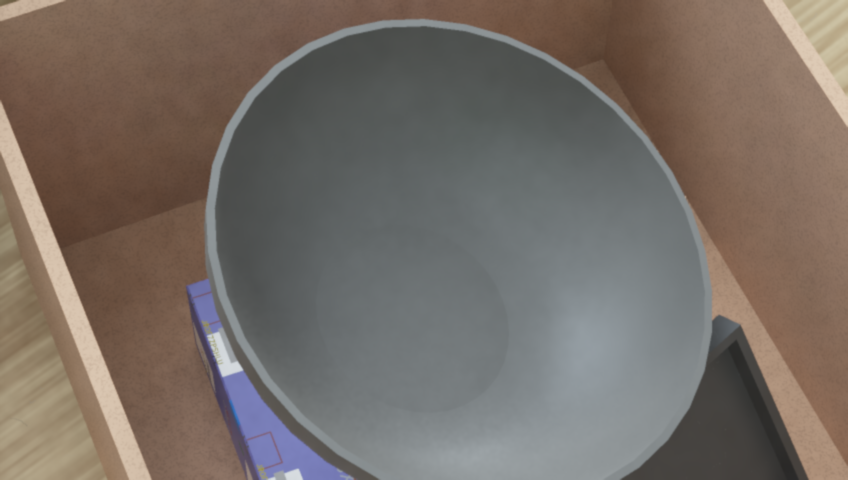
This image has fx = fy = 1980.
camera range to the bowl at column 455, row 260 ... 0.755 meters
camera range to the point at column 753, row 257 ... 0.868 meters
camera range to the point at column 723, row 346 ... 0.730 meters
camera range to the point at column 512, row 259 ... 0.762 meters
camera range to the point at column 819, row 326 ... 0.826 meters
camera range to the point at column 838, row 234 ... 0.777 meters
